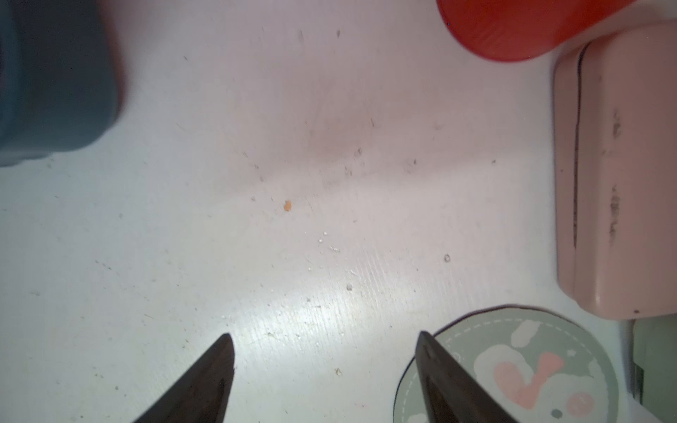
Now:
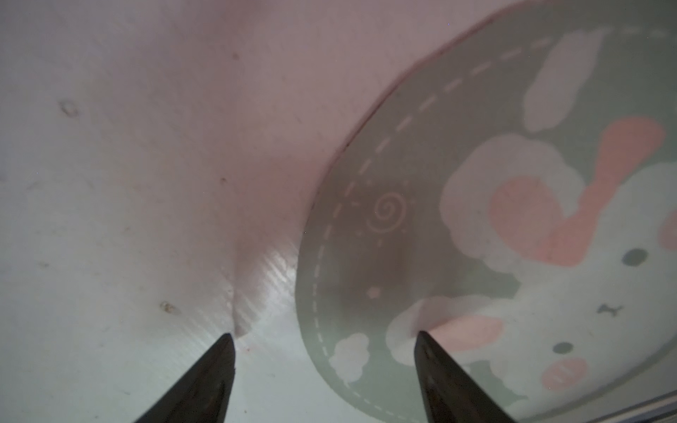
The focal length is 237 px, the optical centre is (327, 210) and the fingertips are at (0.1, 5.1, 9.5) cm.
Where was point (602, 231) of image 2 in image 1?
[541, 396]
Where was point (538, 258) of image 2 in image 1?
[513, 400]
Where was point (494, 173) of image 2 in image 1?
[497, 357]
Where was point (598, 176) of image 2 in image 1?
[539, 371]
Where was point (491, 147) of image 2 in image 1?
[497, 347]
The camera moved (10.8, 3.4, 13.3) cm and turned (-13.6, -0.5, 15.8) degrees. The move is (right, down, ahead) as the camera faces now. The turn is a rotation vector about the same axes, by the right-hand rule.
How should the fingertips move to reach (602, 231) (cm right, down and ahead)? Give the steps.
Same point in image 1: (541, 396)
Lens distortion: small
Without the rotation = (541, 396) rotated by (13.6, 0.5, -15.8) degrees = (552, 265)
Parallax in x = 552 - 602 = -50 px
Pixels from centre = 552 - 327 = 225 px
Depth = (focal length · move right - pixels from centre · move ahead) / parallax = (237 · 10.8 - 225 · 13.3) / (-50) = (2559.6 - 2992.5) / (-50) = -432.9 / (-50) = 8.7 cm
Right of the camera = (x - centre x) · depth / focal length = (602 - 327) · 8.7 / 237 = 10.1 cm
Down from the camera = (y - centre y) · depth / focal length = (231 - 210) · 8.7 / 237 = 0.8 cm
From the fingertips = (right, down, depth) - fingertips = (10.1, 0.8, 8.7) - (0.1, 5.1, 9.5) = (10.0, -4.3, -0.8) cm
Between the fingers? no
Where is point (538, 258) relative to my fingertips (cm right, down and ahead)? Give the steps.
Same point in image 1: (513, 400)
Lens distortion: small, but non-square pixels can throw off triangulation
Depth by eye ≈ 9.2 cm
Right of the camera ≈ 8.2 cm
Down from the camera ≈ 1.7 cm
From the fingertips = (right, down, depth) - fingertips = (8.2, 1.7, 9.2) - (0.1, 5.1, 9.5) = (8.1, -3.4, -0.3) cm
Between the fingers? no
